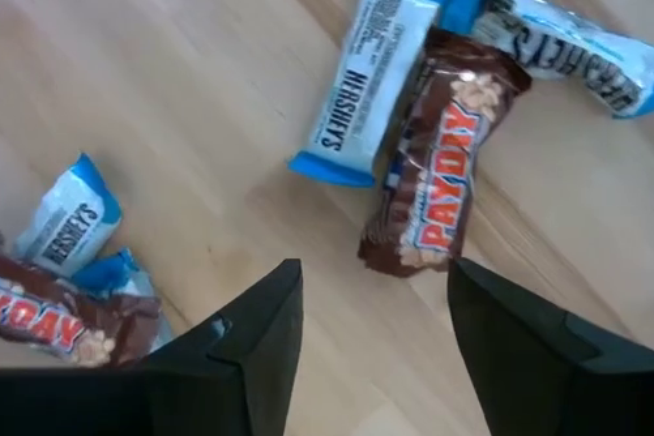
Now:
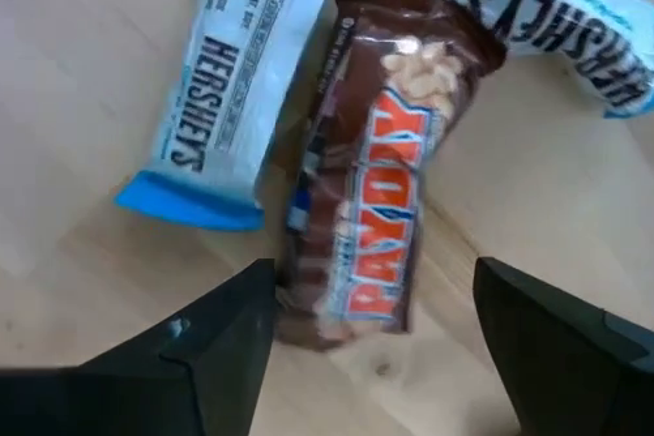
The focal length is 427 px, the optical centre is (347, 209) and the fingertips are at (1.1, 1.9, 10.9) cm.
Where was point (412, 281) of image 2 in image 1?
[466, 224]
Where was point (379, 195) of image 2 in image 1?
[445, 167]
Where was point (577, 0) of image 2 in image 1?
[583, 43]
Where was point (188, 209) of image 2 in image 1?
[330, 175]
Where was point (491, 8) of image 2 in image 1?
[527, 49]
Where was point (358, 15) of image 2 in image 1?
[438, 57]
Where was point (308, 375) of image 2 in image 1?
[393, 296]
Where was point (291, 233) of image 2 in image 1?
[388, 189]
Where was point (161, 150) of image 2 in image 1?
[315, 137]
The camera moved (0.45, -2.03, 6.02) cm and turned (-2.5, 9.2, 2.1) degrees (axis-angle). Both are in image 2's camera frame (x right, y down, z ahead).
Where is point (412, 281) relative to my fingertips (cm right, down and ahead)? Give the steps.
In image 1: (466, 224)
Lens distortion: small
Without the rotation = (466, 224) rotated by (2.5, -9.2, -2.1) degrees = (395, 202)
Disparity in y = 202 - 281 = -79 px
Pixels from centre = 202 - 209 = -7 px
Depth = (focal length * move down - pixels from centre * move ahead) / disparity = (427 * (-2.03) - (-7) * 6.02) / (-79) = (-866.81 - (-42.14)) / (-79) = -824.67 / (-79) = 10.4 cm
Right of the camera = (x - centre x) * depth / focal length = (412 - 347) * 10.4 / 427 = 1.6 cm
Down from the camera = (y - centre y) * depth / focal length = (281 - 209) * 10.4 / 427 = 1.8 cm
Offset = (right, down, depth) - fingertips = (1.6, 1.8, 10.4) - (1.1, 1.9, 10.9) = (0.5, -0.1, -0.5) cm
Between the fingers? yes
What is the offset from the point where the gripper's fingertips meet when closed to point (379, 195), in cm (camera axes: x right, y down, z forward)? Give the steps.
In image 1: (445, 167)
Lens distortion: small
Without the rotation = (445, 167) rotated by (2.5, -9.2, -2.1) degrees = (373, 147)
Disparity in y = 147 - 195 = -48 px
Pixels from centre = 147 - 209 = -62 px
Depth = (focal length * move down - pixels from centre * move ahead) / disparity = (427 * (-2.03) - (-62) * 6.02) / (-48) = (-866.81 - (-373.24)) / (-48) = -493.57 / (-48) = 10.3 cm
Right of the camera = (x - centre x) * depth / focal length = (379 - 347) * 10.3 / 427 = 0.8 cm
Down from the camera = (y - centre y) * depth / focal length = (195 - 209) * 10.3 / 427 = -0.3 cm
Offset = (right, down, depth) - fingertips = (0.8, -0.3, 10.3) - (1.1, 1.9, 10.9) = (-0.3, -2.2, -0.6) cm
Between the fingers? no
